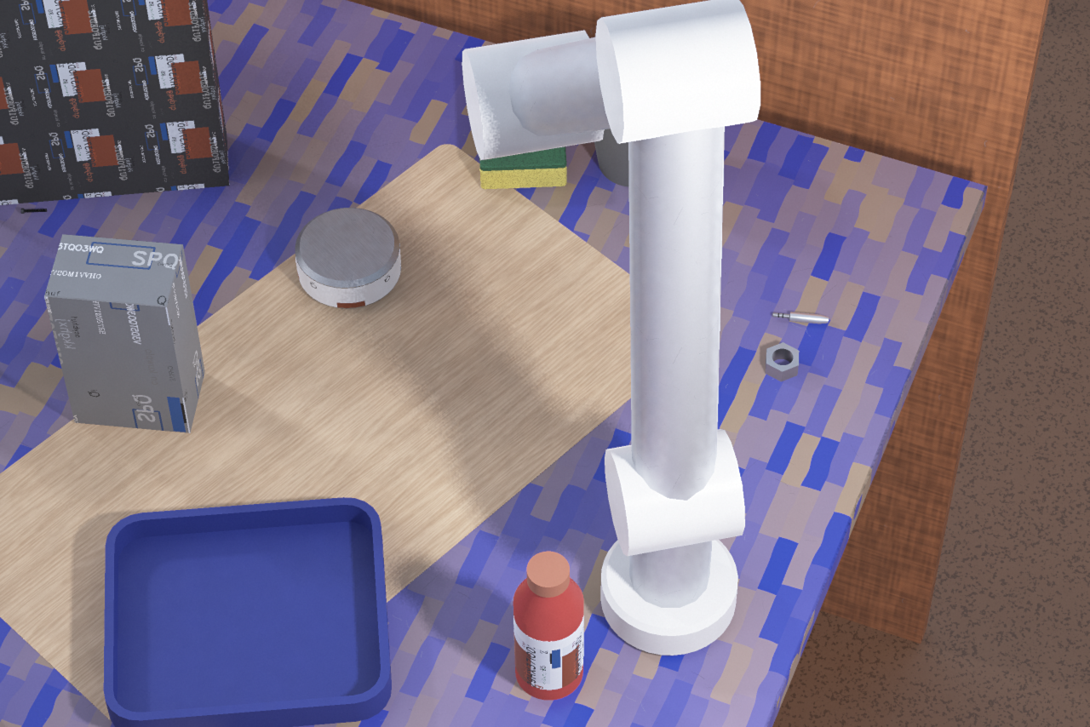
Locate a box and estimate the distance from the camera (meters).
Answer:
(126, 333), 2.047 meters

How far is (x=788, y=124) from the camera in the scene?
7.942 feet

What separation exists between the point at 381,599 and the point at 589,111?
0.466 meters

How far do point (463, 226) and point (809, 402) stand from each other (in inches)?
13.05

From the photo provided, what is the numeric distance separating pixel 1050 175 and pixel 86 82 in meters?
1.555

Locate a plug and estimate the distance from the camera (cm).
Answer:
[803,317], 220.0 cm

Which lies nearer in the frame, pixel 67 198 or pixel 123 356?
pixel 123 356

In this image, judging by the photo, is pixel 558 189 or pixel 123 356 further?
pixel 558 189

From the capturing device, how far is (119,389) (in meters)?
2.105

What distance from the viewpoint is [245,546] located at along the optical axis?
6.800 feet

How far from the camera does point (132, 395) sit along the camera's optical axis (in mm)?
2109

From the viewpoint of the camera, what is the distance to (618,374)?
217.5 cm

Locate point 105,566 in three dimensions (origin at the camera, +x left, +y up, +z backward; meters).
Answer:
(0.328, -0.151, -2.035)

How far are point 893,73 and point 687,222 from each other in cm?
67.0

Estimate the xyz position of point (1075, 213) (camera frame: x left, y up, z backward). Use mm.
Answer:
(-650, 184, -3342)

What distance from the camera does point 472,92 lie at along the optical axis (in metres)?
1.858

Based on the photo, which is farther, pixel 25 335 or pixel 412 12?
pixel 412 12

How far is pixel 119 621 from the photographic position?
80.04 inches

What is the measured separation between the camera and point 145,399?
2112 millimetres
